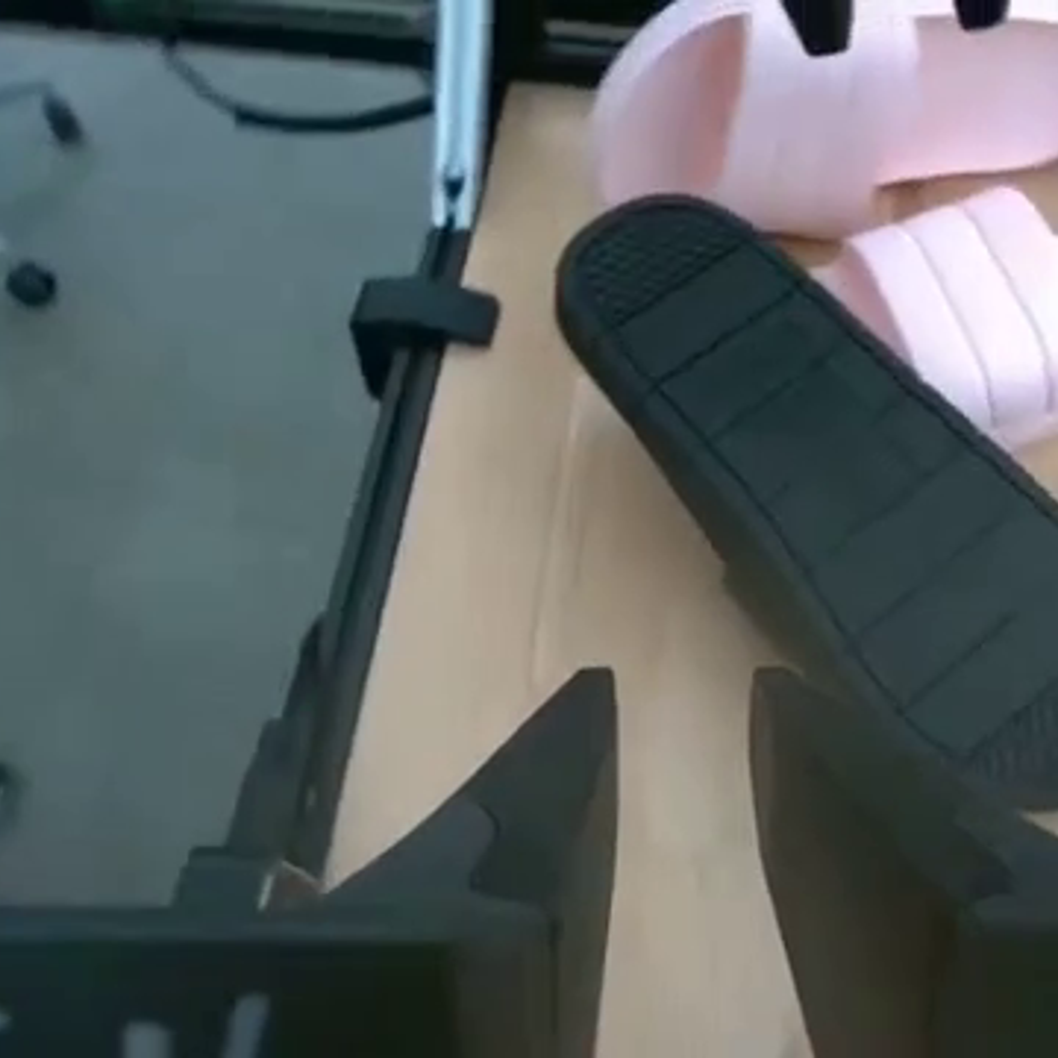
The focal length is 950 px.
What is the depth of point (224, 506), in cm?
131.3
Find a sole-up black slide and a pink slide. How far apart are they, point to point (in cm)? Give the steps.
Sole-up black slide: at (921, 574), depth ~ 30.2 cm
Pink slide: at (771, 130), depth ~ 40.0 cm
Difference in the image plane ~ 18.6 cm
Depth difference = 40.0 - 30.2 = 9.8 cm
Straight-line distance = sqrt(difference in the image plane**2 + depth difference**2) = sqrt(18.6**2 + 9.8**2) = 21.0 cm
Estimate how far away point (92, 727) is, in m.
1.162
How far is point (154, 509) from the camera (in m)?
1.308
